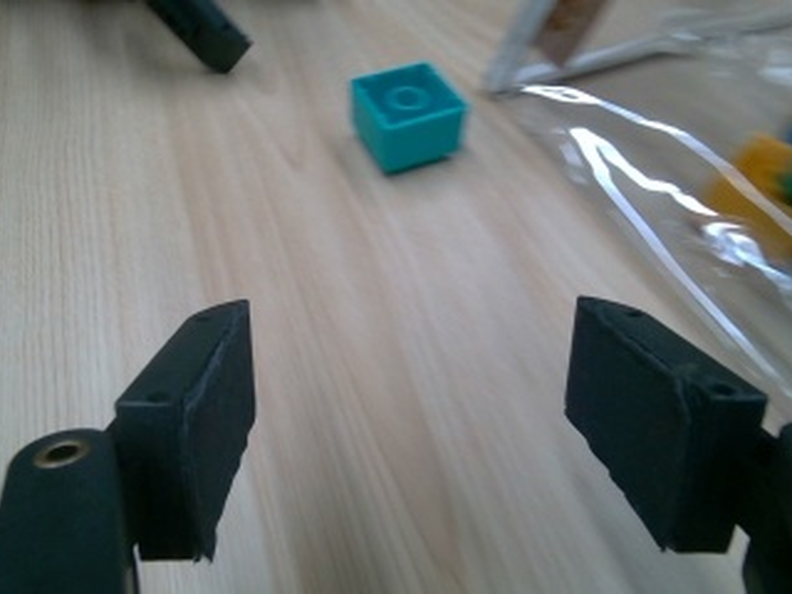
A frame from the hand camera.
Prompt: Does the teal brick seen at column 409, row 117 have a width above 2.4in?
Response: no

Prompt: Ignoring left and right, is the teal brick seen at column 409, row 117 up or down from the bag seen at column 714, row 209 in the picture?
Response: up

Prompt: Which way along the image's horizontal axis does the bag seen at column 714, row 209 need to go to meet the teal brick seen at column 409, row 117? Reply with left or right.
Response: left

